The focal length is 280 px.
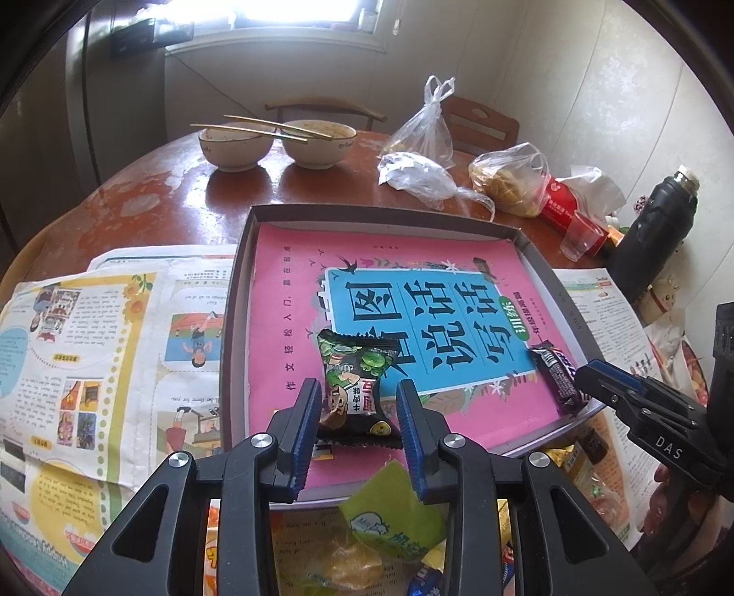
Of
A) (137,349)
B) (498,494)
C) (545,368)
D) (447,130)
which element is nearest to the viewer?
(498,494)

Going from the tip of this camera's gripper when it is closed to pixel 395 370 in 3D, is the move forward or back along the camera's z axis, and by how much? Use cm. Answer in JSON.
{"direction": "forward", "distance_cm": 6.1}

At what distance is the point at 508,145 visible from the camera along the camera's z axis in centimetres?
103.6

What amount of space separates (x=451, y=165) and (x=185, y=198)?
0.425m

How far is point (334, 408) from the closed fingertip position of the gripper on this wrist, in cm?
2.4

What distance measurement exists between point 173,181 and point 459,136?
1151 millimetres

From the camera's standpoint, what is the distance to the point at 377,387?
0.495 ft

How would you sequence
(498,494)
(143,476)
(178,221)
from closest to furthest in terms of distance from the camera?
(498,494) → (143,476) → (178,221)

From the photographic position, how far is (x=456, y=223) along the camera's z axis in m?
0.292

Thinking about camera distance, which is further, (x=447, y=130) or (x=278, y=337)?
(x=447, y=130)

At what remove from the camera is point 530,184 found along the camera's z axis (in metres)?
0.400

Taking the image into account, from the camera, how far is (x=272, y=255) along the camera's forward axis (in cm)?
23.2

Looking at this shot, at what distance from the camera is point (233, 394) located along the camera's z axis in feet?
0.465

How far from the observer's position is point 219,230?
0.266 m

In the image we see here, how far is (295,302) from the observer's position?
0.689 ft

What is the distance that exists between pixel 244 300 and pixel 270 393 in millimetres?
71

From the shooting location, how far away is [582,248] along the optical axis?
38.1cm

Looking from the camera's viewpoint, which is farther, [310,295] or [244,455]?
[310,295]

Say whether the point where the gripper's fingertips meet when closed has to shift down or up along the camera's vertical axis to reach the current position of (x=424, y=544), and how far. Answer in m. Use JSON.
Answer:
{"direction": "down", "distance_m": 0.085}

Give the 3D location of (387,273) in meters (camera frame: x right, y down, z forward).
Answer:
(0.023, -0.036, 0.250)

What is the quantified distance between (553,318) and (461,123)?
117.5cm

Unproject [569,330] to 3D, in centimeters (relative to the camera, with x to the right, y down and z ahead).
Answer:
(22.0, 1.8, 24.1)

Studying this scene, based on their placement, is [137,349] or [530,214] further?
[530,214]

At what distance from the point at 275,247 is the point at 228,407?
15.1cm

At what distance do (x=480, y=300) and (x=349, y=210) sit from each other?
15.2cm

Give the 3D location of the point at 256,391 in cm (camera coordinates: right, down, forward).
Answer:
(-6.5, 4.8, 16.2)

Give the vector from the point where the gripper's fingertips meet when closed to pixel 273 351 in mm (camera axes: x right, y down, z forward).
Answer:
(-58, -10, 51)
